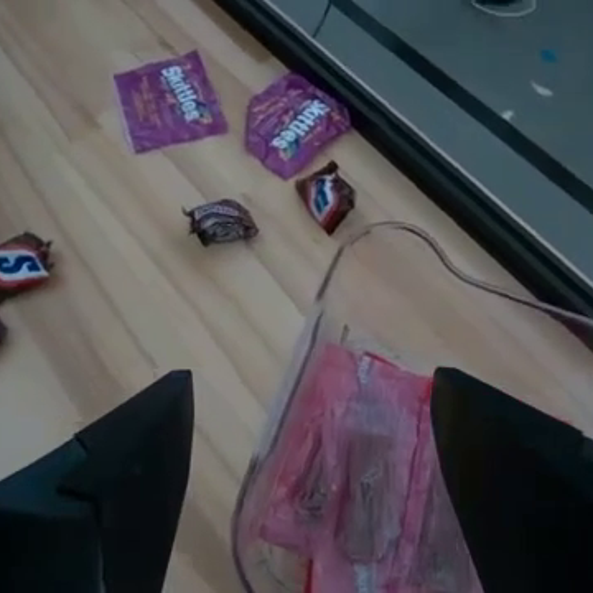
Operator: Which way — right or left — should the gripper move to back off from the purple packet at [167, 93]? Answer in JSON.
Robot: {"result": "right"}
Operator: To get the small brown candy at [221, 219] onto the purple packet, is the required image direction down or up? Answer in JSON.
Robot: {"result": "up"}
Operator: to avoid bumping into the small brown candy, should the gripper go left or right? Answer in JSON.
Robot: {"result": "right"}
